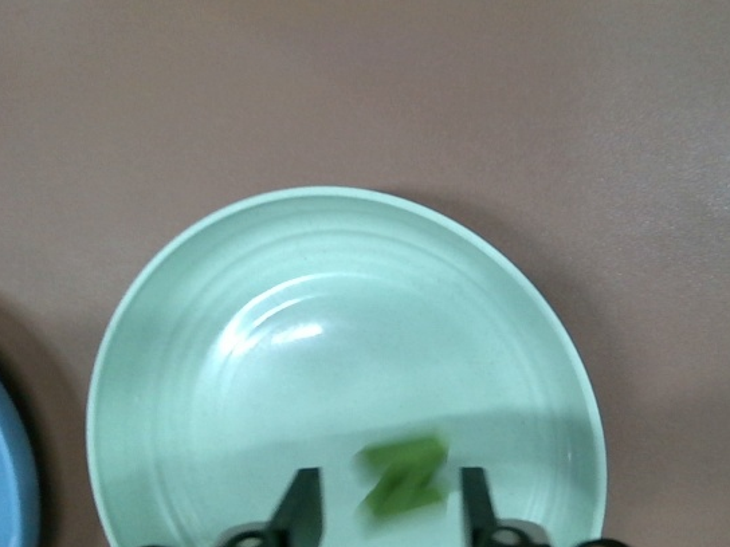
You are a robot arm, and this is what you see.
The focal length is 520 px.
Is the blue plate near (x=14, y=473) beyond where the jaws end up after a 2.8 centimetres advance along their pointing direction? (Y/N) Y
Is the green plate near (x=318, y=323) beyond where the jaws end up after a 8.6 centimetres advance along their pointing direction? (Y/N) N
Relative to my fingertips, how far to the side is the blue plate near (x=14, y=473)? (in centimetres) 16.6 centimetres left.
Determine if the green plate near (x=318, y=323) is positioned left of the end effector. (Y/N) Y
In the wrist camera's image, what's the vertical gap between the green plate near (x=318, y=323) and the gripper's pointing direction? (in centimetres) Shift 4.5 centimetres up to line up.
